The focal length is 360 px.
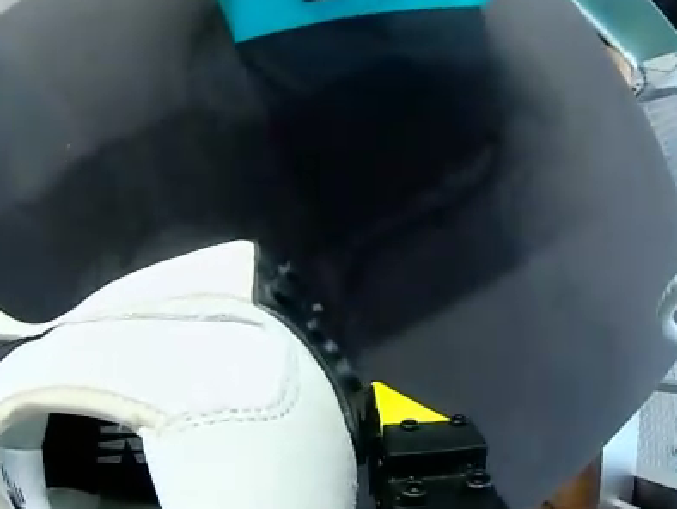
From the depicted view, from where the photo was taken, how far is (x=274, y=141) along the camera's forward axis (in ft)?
1.09

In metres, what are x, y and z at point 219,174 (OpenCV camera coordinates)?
(-0.112, -0.075, 0.320)

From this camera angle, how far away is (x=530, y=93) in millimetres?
403

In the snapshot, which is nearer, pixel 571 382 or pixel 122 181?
pixel 122 181

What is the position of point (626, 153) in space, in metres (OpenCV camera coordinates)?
(0.465, -0.162, 0.431)

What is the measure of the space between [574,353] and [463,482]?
39.0 cm

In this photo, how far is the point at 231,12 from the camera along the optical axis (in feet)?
0.97

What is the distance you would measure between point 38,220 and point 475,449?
1.345 ft

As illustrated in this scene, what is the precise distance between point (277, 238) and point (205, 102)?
161 millimetres

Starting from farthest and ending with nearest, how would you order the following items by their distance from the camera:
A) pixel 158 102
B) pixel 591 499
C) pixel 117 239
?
pixel 591 499
pixel 158 102
pixel 117 239

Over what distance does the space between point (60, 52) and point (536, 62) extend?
2.151 feet

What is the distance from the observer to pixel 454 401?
32.5 centimetres

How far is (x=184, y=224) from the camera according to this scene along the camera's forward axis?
308 millimetres

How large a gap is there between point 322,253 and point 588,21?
71.2 centimetres

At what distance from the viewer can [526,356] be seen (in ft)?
1.13

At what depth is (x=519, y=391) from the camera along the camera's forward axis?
1.110 ft

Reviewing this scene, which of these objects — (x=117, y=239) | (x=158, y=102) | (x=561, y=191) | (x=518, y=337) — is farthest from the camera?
(x=561, y=191)

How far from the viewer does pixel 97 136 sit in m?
0.30

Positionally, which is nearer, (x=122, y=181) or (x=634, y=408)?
(x=122, y=181)

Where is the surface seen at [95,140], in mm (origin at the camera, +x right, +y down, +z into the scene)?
(-254, -119, 302)

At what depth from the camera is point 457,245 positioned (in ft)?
1.15

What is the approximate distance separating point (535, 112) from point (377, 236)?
287mm

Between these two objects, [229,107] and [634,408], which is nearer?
[229,107]
